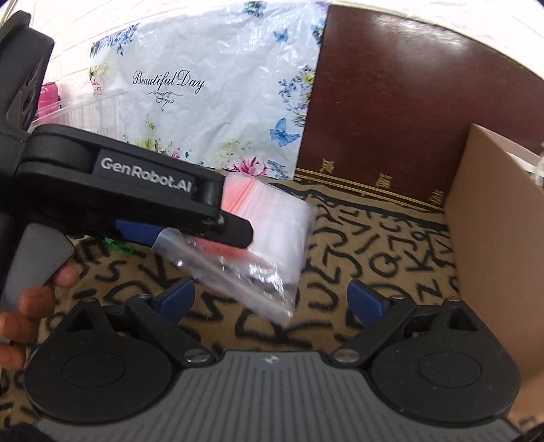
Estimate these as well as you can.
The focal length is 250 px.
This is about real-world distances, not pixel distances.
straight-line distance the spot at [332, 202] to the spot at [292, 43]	19.8 centimeters
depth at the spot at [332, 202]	28.0 centimeters
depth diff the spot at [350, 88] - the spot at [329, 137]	-3.9 centimeters
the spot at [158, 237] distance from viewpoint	16.9 centimeters
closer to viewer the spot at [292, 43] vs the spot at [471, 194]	the spot at [471, 194]
